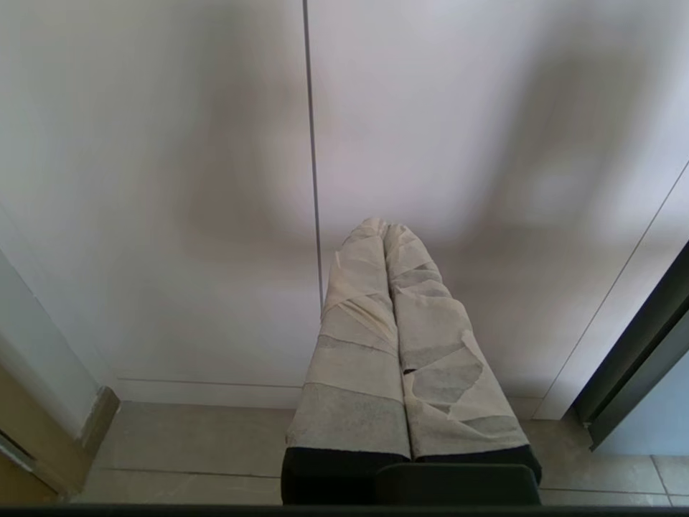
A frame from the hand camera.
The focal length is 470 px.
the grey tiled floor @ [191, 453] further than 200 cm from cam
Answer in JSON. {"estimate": false}
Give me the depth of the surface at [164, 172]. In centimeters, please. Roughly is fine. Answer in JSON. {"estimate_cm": 62}
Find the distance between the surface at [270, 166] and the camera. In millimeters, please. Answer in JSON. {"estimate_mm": 604}
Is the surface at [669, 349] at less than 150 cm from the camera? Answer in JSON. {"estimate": true}
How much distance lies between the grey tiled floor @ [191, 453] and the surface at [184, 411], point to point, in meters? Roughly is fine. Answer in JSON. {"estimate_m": 0.11}
